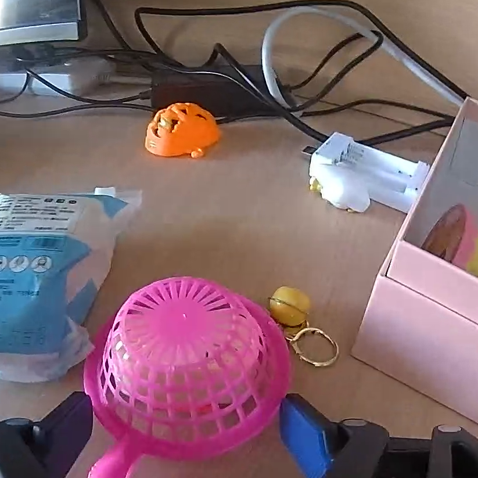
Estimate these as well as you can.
> Splitting the image with a vertical line between the white charger and the pink plastic strainer, is the white charger in the left or right part?
right
> In a NumPy image array indexed as img[row, col] with row 0 at the top, is the row index of the pink plastic strainer smaller than that of the white charger?
no
> Which way should the camera pan to push the white charger further from the centre of the view, right or left?
left
> Comparing closeness to the camera, which of these claims is a mistake: the white charger is nearer or the pink plastic strainer is nearer?
the white charger is nearer
> Would the orange toy helmet lead if the orange toy helmet and the pink plastic strainer got reeled in toward the camera together?
no
> To push the pink plastic strainer toward the blue-and-white packet at (22, 284), which side of the pink plastic strainer does my hand go on, left or right, from the camera's view?
right
